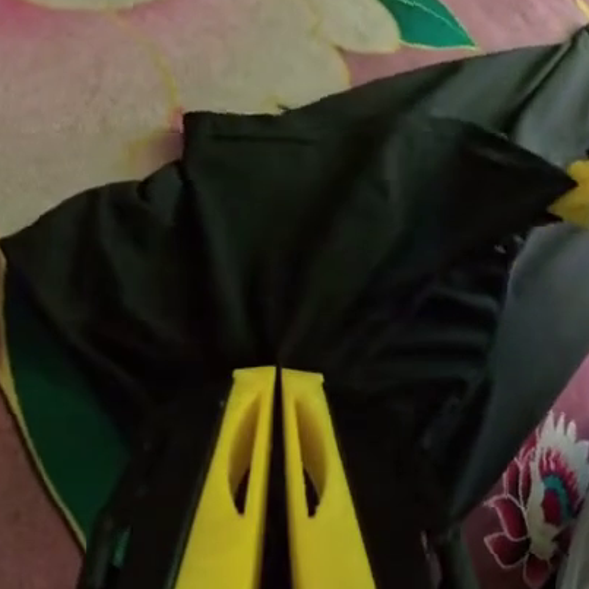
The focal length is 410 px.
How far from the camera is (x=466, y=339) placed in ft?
0.811

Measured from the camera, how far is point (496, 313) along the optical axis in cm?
26.0

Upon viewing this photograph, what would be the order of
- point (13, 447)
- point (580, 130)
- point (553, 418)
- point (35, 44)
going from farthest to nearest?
point (580, 130) → point (553, 418) → point (35, 44) → point (13, 447)

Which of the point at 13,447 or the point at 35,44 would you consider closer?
the point at 13,447

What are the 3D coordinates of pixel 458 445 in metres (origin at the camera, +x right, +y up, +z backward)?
(0.103, -0.089, -0.230)

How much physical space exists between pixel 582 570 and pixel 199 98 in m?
0.410

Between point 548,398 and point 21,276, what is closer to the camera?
point 21,276

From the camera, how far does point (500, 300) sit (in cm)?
26.3

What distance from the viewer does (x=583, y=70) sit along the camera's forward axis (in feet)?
1.265

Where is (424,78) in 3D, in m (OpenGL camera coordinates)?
(0.100, 0.170, -0.293)

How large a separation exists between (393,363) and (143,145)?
19.0 centimetres

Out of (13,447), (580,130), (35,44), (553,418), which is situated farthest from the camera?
(580,130)

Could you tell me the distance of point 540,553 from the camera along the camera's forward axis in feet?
0.846

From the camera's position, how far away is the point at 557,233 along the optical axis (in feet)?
1.000

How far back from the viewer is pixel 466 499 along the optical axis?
224 millimetres

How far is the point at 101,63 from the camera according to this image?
224 mm

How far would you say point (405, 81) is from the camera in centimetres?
28.4

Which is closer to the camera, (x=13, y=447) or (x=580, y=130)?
(x=13, y=447)

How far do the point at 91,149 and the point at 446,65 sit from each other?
0.916 ft

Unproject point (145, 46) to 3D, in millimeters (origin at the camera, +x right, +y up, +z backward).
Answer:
(-93, 166, -235)

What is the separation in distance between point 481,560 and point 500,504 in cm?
4.4

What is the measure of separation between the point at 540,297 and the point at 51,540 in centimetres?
35.7

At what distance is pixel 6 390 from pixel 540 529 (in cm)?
38.6
